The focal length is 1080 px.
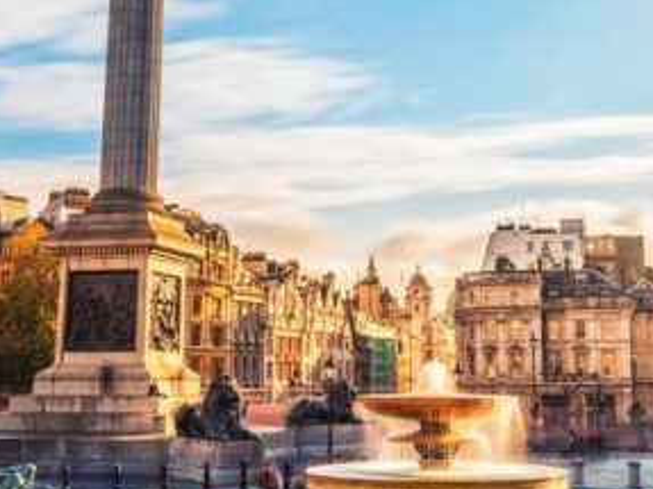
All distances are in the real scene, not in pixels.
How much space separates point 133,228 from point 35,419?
6.60 metres

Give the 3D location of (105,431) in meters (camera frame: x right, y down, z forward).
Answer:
(-6.63, 5.57, 33.84)

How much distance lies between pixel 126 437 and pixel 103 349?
3617 mm

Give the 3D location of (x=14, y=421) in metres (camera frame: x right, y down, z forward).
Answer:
(-9.65, 5.44, 34.93)

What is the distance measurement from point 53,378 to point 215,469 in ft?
23.8

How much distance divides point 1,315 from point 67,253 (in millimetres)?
35170

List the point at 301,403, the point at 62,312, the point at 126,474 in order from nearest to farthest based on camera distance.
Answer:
the point at 126,474
the point at 62,312
the point at 301,403

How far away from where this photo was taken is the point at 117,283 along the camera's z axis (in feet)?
117

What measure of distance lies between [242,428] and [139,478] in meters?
4.31

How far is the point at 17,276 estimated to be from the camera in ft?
233

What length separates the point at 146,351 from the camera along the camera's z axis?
3533 centimetres

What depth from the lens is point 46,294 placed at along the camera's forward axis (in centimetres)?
6726

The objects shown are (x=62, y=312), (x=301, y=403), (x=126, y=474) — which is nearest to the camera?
(x=126, y=474)

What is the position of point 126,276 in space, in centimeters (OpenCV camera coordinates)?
(-644, 97, 3565)

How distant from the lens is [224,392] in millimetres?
33317

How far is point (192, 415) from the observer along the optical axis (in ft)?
111

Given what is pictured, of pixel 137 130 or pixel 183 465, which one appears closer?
pixel 183 465

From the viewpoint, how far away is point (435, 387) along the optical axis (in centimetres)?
2723

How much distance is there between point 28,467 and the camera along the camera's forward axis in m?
20.7

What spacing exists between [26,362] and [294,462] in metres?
34.0

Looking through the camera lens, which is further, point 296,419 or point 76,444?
point 296,419

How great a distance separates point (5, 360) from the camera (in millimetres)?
66033

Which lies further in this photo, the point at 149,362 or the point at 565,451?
the point at 565,451
